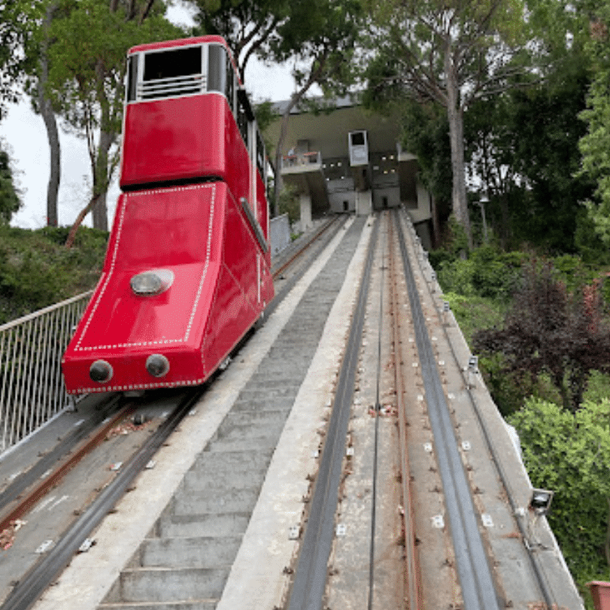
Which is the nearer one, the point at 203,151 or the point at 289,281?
the point at 203,151

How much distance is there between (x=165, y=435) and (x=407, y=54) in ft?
65.4

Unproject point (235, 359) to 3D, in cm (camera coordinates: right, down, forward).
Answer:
(-99, 78, 814)

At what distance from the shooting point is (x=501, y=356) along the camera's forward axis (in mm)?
9641

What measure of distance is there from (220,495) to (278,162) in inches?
862

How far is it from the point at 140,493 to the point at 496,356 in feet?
21.4

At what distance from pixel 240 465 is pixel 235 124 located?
508 centimetres

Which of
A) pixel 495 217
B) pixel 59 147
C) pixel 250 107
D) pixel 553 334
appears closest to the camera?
pixel 553 334

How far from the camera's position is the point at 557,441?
227 inches

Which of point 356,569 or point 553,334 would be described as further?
point 553,334

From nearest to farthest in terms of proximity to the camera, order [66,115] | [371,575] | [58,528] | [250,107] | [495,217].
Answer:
[371,575] < [58,528] < [250,107] < [66,115] < [495,217]

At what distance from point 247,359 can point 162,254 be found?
2029mm

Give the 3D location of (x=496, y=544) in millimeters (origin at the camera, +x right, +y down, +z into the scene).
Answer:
(1190, 1492, 3573)

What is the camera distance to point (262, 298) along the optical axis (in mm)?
9561

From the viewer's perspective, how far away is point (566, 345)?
25.8 feet

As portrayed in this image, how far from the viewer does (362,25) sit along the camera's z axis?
2382 centimetres

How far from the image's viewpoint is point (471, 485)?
4269 millimetres

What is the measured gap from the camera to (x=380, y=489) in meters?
4.32

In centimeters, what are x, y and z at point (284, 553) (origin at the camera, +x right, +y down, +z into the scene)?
(-13, 160, 366)

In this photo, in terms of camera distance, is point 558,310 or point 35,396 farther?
point 558,310

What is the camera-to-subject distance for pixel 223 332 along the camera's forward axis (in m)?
6.70

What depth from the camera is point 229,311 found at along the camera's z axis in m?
7.03

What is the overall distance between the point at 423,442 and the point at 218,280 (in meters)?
2.94
